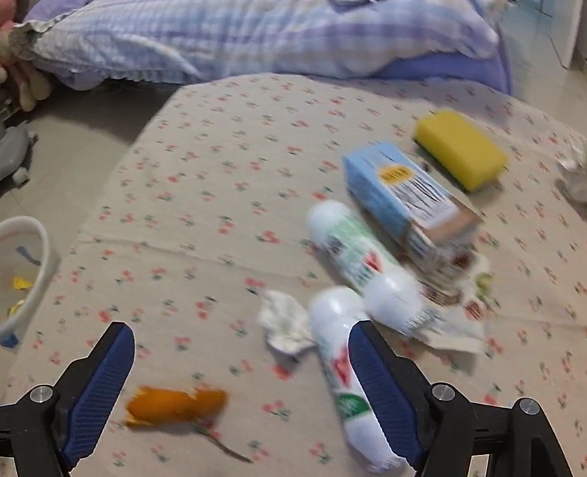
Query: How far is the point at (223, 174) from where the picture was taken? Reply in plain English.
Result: The z-distance from the camera to the point at (223, 174) is 323 millimeters.
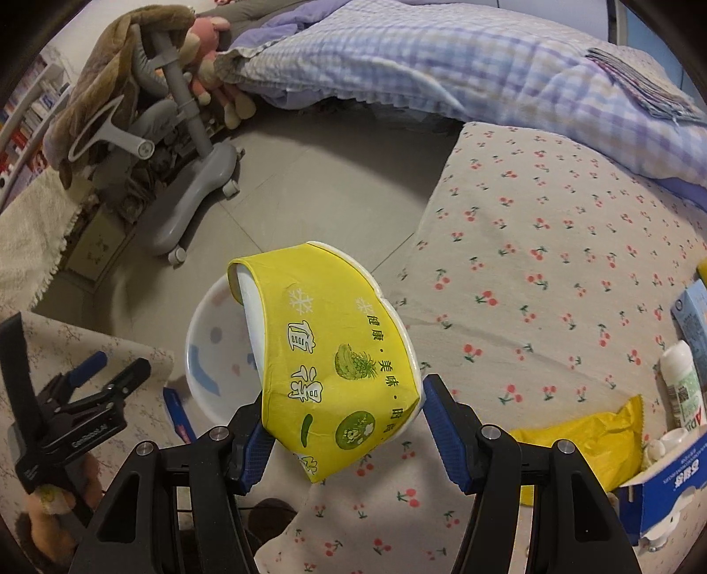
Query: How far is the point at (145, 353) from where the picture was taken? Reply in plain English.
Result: The z-distance from the camera to the point at (145, 353) is 448 millimeters.
